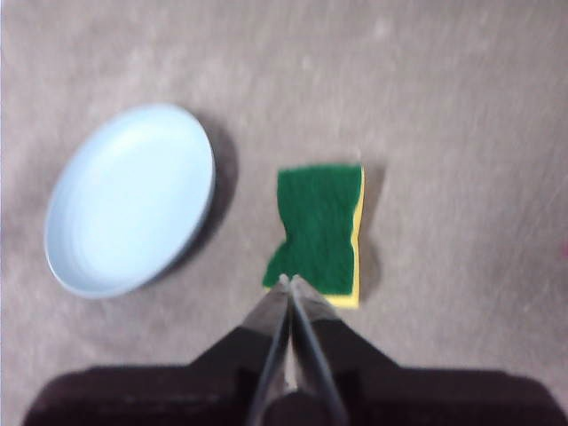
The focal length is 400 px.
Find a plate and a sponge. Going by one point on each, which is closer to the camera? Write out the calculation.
Plate: pixel (129, 204), depth ≈ 41.2 cm
Sponge: pixel (320, 197), depth ≈ 28.9 cm
Compare the depths: 28.9 < 41.2
Answer: sponge
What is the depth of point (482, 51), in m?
0.319
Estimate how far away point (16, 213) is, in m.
0.493
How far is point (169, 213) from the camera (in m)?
0.385
